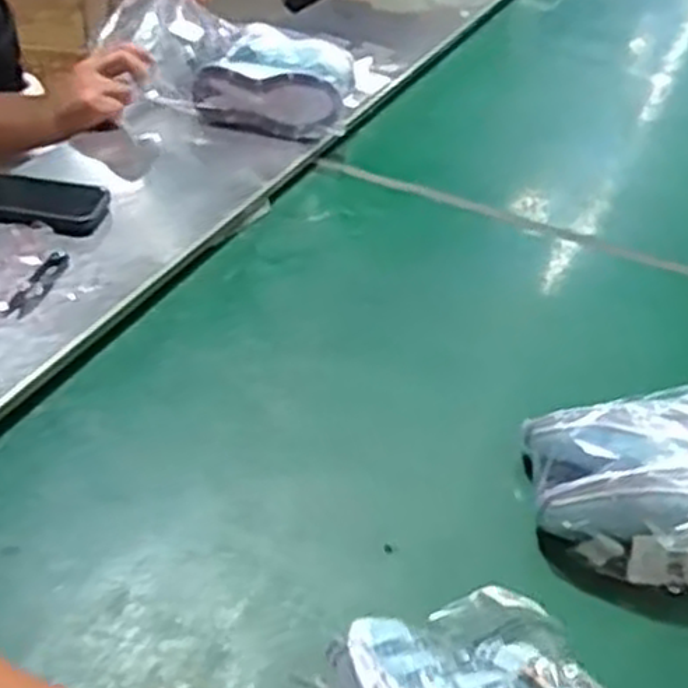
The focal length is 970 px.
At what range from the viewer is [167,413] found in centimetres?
82.2

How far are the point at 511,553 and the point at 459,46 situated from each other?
1.128 m

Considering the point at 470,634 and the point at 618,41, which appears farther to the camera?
the point at 618,41

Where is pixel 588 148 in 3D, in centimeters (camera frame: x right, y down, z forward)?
(37.8, -30.1, 151.9)

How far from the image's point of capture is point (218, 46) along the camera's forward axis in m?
1.327

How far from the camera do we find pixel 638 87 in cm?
160.2

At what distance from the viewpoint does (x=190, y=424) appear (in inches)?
32.00

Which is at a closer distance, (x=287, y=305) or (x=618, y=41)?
(x=287, y=305)

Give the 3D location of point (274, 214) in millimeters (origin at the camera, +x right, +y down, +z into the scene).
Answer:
(-79, -147, 1118)

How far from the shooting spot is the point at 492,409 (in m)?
0.856

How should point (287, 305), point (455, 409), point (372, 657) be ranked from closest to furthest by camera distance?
point (372, 657) → point (455, 409) → point (287, 305)

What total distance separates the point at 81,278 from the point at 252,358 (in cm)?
17.6

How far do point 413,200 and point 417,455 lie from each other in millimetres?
459

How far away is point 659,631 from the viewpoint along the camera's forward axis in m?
0.684

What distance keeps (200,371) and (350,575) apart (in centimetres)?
27.1

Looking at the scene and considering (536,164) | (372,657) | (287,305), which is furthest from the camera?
(536,164)

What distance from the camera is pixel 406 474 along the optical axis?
78.4cm

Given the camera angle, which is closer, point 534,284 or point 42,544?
point 42,544

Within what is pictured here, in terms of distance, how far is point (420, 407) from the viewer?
33.57 inches

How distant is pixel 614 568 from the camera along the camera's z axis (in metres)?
0.715

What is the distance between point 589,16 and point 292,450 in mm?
1312

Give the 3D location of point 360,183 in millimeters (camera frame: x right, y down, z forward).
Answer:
(20, -198, 1214)

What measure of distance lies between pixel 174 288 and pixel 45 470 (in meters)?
0.267
